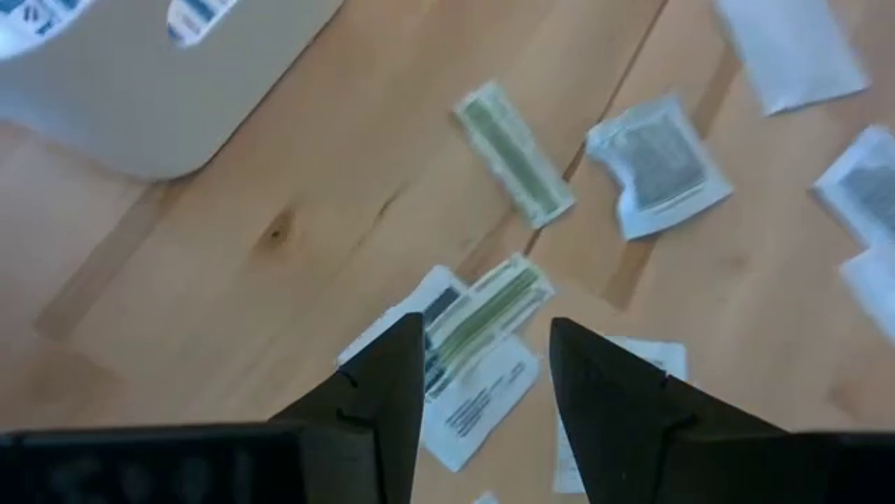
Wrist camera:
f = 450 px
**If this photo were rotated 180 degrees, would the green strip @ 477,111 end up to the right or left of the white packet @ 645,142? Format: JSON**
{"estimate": "right"}

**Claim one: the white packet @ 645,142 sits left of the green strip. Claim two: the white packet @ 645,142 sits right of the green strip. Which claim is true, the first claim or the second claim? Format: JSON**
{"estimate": "the second claim"}

